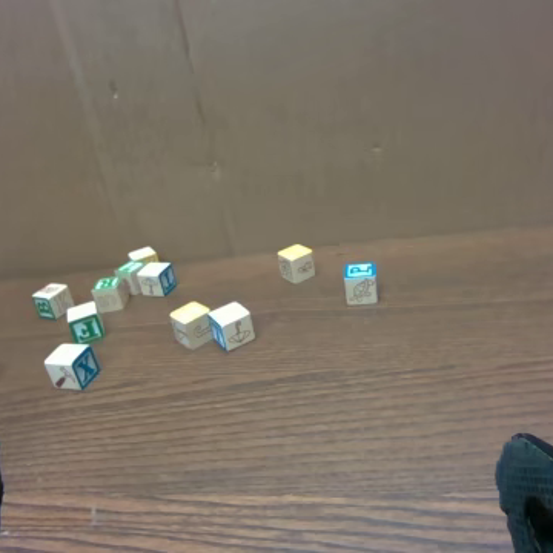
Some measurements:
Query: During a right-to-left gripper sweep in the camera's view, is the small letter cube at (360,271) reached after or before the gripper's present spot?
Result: before
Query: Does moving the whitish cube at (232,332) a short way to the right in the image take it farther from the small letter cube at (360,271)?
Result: no
